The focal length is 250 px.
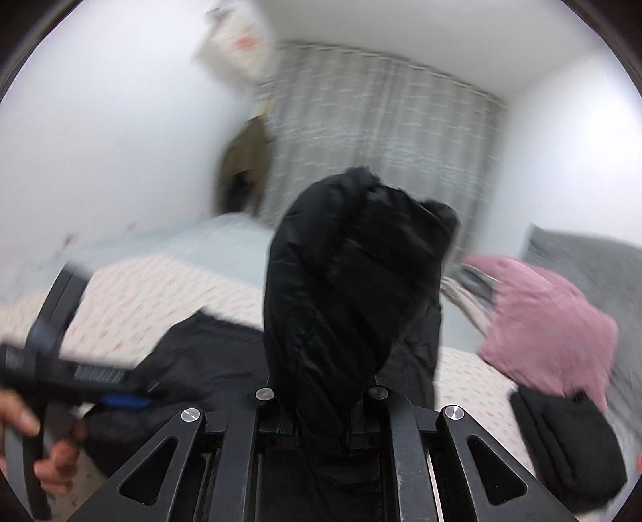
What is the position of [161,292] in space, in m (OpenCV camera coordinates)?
(-0.354, 0.022, 0.469)

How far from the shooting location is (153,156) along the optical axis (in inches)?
51.77

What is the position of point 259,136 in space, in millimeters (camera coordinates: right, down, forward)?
(-628, -1453, 2121)

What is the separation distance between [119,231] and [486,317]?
212.5cm

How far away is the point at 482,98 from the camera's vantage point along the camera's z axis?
1.816m

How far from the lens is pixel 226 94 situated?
1.707 metres

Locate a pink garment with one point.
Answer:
(550,321)

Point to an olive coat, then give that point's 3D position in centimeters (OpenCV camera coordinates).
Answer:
(245, 157), at (-72.5, -118.2, 206.7)

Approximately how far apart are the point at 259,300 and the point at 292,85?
108.34 inches

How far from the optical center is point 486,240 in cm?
212.5

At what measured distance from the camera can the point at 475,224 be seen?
7.420 feet

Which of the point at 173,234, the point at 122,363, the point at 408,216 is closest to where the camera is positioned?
the point at 408,216

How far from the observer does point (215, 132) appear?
6.113ft

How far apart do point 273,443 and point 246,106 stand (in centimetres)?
289.8

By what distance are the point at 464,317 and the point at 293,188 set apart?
2.143m

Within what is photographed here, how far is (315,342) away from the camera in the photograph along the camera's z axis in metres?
0.068

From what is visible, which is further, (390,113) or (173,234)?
(390,113)

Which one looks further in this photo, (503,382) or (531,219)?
(531,219)

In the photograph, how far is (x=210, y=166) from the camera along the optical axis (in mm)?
2034
